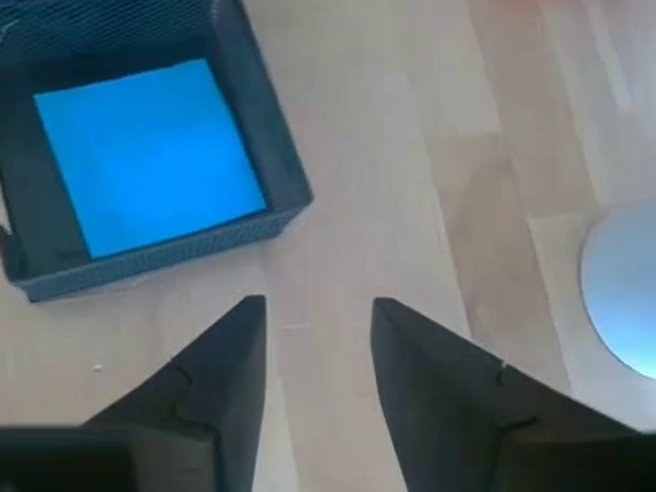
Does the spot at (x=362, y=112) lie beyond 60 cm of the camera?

No.

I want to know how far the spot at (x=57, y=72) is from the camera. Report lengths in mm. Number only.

209

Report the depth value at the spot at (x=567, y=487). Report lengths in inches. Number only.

2.1

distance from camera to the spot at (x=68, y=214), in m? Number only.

0.204

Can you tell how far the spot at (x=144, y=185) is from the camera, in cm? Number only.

21.6

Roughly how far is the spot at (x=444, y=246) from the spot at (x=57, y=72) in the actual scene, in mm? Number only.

193

